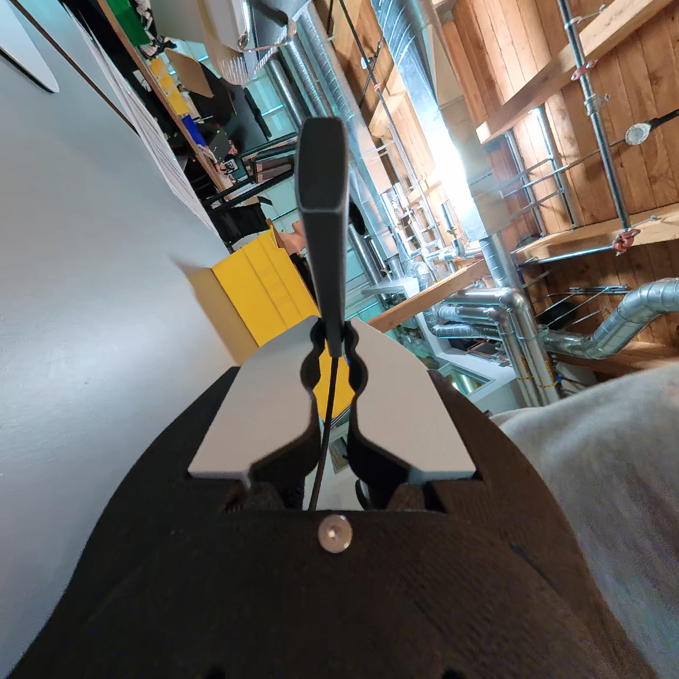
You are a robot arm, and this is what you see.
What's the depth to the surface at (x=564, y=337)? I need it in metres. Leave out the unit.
2.55
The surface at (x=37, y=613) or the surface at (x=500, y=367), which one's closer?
surface at (x=37, y=613)
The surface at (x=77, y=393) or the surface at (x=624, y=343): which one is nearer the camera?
surface at (x=77, y=393)
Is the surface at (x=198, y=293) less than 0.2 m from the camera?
No
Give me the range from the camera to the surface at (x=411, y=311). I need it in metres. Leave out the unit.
3.13
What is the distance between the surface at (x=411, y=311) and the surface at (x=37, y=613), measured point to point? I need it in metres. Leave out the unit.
3.21
